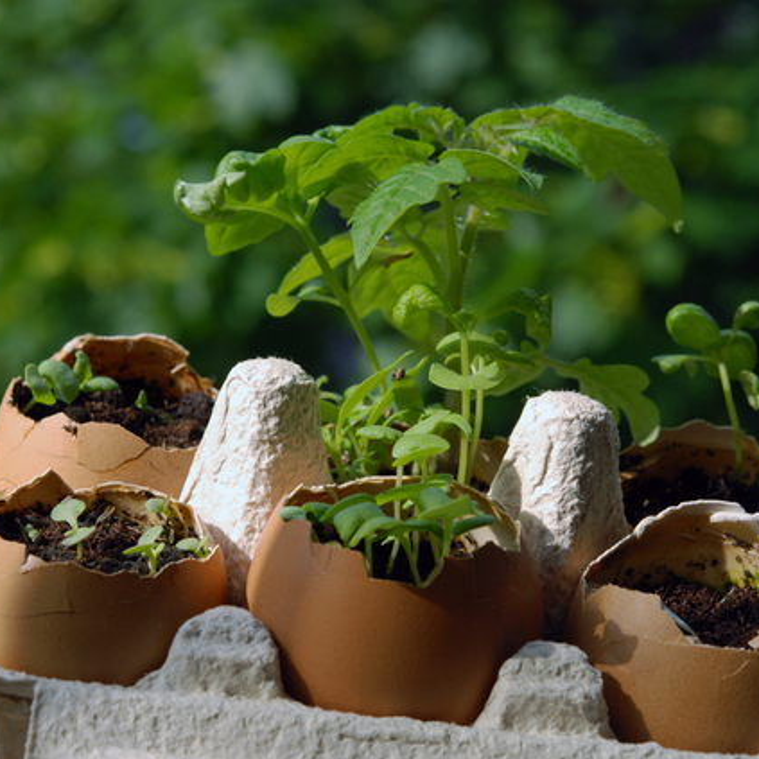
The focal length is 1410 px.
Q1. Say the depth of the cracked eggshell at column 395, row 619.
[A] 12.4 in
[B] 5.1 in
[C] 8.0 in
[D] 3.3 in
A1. [C] 8.0 in

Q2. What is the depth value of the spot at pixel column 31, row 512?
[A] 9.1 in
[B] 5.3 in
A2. [A] 9.1 in

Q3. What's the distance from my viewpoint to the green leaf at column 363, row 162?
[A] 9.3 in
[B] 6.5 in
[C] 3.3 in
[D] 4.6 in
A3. [A] 9.3 in

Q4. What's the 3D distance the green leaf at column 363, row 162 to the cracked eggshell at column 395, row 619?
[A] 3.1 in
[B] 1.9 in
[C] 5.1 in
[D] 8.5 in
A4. [A] 3.1 in

